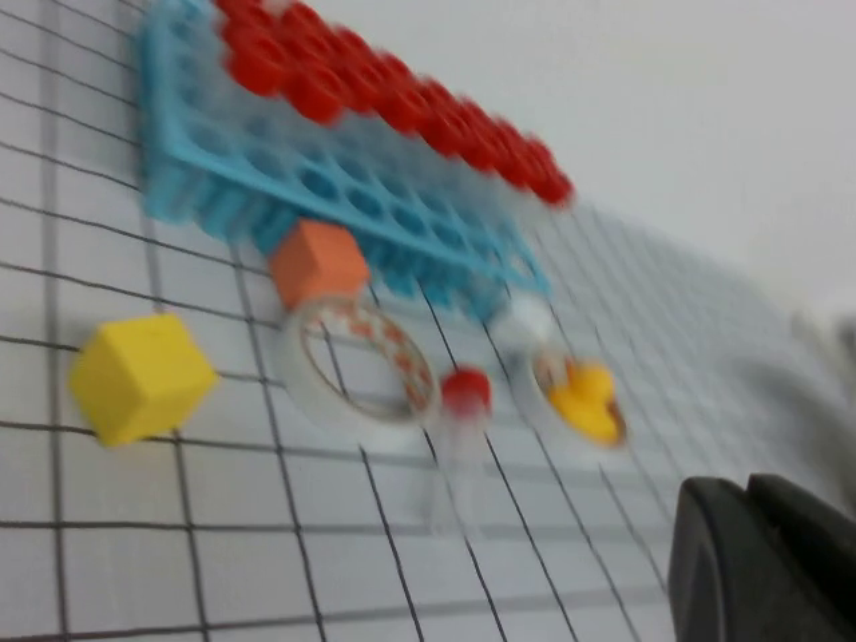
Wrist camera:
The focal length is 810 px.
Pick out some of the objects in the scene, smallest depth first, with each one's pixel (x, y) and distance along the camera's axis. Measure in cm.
- yellow cube: [137, 379], 28.9 cm
- red-capped tube: [256, 62], 35.8 cm
- red-capped tube: [316, 92], 37.7 cm
- white tape roll: [324, 405], 38.1 cm
- red-capped tube: [361, 78], 41.5 cm
- orange cube: [316, 258], 41.9 cm
- red-capped tube: [348, 47], 43.0 cm
- red-capped tube: [404, 109], 43.6 cm
- clear tube with red cap: [458, 435], 45.2 cm
- red-capped tube: [392, 70], 45.6 cm
- red-capped tube: [446, 131], 45.7 cm
- white tape roll: [532, 404], 50.7 cm
- yellow rubber duck: [585, 400], 51.5 cm
- red-capped tube: [555, 189], 51.8 cm

